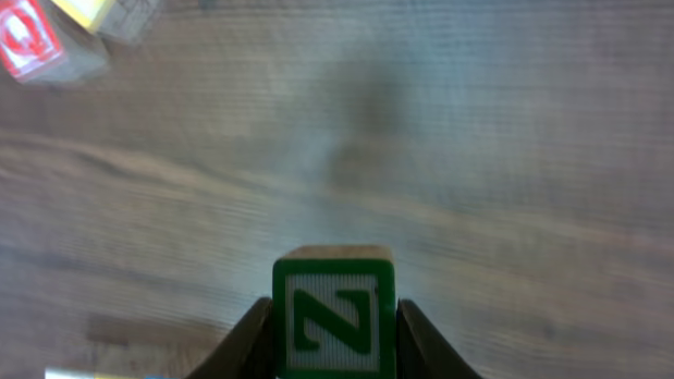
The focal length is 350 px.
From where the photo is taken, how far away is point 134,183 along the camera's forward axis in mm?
198

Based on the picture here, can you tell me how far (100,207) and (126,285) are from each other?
5.1 cm

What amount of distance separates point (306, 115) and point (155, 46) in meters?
0.086

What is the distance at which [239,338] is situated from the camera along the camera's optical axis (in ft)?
0.230

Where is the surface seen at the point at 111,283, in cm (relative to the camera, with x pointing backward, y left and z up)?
(-21.5, 13.9, -5.8)

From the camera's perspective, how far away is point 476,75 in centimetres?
16.6

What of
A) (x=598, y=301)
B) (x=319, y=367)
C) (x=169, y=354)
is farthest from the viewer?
(x=169, y=354)

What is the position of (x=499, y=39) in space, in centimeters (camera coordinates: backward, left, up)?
(-16.2, -7.5, 6.9)

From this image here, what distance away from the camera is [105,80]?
18.6cm

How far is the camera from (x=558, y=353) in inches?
7.60

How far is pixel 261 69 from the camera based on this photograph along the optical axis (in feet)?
0.579

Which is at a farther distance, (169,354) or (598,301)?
(169,354)

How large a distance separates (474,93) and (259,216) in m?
0.126

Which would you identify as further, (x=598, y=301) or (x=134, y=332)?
(x=134, y=332)

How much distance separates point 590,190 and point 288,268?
6.39 inches

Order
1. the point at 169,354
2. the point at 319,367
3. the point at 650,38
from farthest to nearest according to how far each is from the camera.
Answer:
the point at 169,354
the point at 650,38
the point at 319,367

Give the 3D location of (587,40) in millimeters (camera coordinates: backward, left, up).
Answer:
(-158, -113, 67)

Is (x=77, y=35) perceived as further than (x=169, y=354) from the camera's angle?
No

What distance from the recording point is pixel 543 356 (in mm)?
194

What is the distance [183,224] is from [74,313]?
4.04 inches

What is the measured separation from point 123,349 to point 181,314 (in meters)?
0.047

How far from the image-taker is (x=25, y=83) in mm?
192

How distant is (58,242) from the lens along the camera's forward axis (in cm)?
21.2
